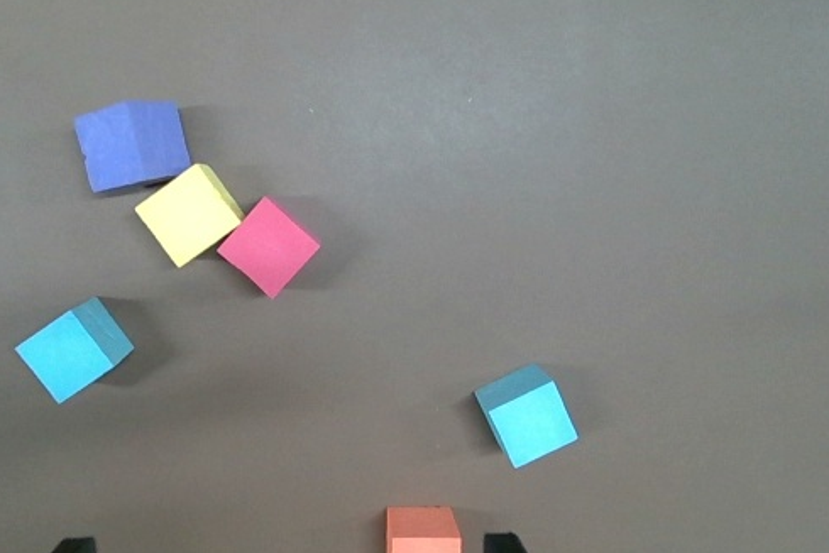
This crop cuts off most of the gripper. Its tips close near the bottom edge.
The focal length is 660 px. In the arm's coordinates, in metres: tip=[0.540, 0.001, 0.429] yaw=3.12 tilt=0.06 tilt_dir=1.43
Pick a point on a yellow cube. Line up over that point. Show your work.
Yellow cube: at (193, 210)
Where the gripper would land: (322, 287)
Gap right in the image ≈ -0.100 m
Gap up in the image ≈ 0.072 m
Image right, in the arm's axes = (cos(yaw), sin(yaw)) = (cos(3.12), sin(3.12)) = (-1.000, 0.022)
Image up, in the arm's axes = (-sin(yaw), cos(yaw)) = (-0.022, -1.000)
Move = gap right * image right + gap up * image up = -0.100 * (-1.000, 0.022) + 0.072 * (-0.022, -1.000) = (0.098, -0.074) m
Goal = tip + move = (0.540, 0.001) + (0.098, -0.074) = (0.638, -0.073) m
Distance to move = sqrt(0.098^2 + (-0.074)^2) = 0.123 m
Lined up already (within 0.02 m)? 0.123 >= 0.02, so no
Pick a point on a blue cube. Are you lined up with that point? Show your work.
Blue cube: at (134, 137)
Where the gripper would land: (322, 287)
Gap right in the image ≈ -0.140 m
Gap up in the image ≈ 0.128 m
Image right, in the arm's axes = (cos(yaw), sin(yaw)) = (cos(3.12), sin(3.12)) = (-1.000, 0.022)
Image up, in the arm's axes = (-sin(yaw), cos(yaw)) = (-0.022, -1.000)
Move = gap right * image right + gap up * image up = -0.140 * (-1.000, 0.022) + 0.128 * (-0.022, -1.000) = (0.137, -0.131) m
Goal = tip + move = (0.540, 0.001) + (0.137, -0.131) = (0.677, -0.130) m
Distance to move = sqrt(0.137^2 + (-0.131)^2) = 0.190 m
Lined up (within 0.02 m)? 0.190 >= 0.02, so no
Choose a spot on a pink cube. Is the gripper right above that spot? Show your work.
Pink cube: at (269, 247)
Where the gripper would land: (322, 287)
Gap right in the image ≈ -0.041 m
Gap up in the image ≈ 0.041 m
Image right, in the arm's axes = (cos(yaw), sin(yaw)) = (cos(3.12), sin(3.12)) = (-1.000, 0.022)
Image up, in the arm's axes = (-sin(yaw), cos(yaw)) = (-0.022, -1.000)
Move = gap right * image right + gap up * image up = -0.041 * (-1.000, 0.022) + 0.041 * (-0.022, -1.000) = (0.040, -0.042) m
Goal = tip + move = (0.540, 0.001) + (0.040, -0.042) = (0.580, -0.041) m
Distance to move = sqrt(0.040^2 + (-0.042)^2) = 0.058 m
Lined up (within 0.02 m)? 0.058 >= 0.02, so no
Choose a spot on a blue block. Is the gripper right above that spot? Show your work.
Blue block: at (82, 345)
Where the gripper would land: (322, 287)
Gap right in the image ≈ -0.195 m
Gap up in the image ≈ -0.036 m
Image right, in the arm's axes = (cos(yaw), sin(yaw)) = (cos(3.12), sin(3.12)) = (-1.000, 0.022)
Image up, in the arm's axes = (-sin(yaw), cos(yaw)) = (-0.022, -1.000)
Move = gap right * image right + gap up * image up = -0.195 * (-1.000, 0.022) + (-0.036) * (-0.022, -1.000) = (0.196, 0.032) m
Goal = tip + move = (0.540, 0.001) + (0.196, 0.032) = (0.736, 0.033) m
Distance to move = sqrt(0.196^2 + 0.032^2) = 0.199 m
Lined up (within 0.02 m)? 0.199 >= 0.02, so no
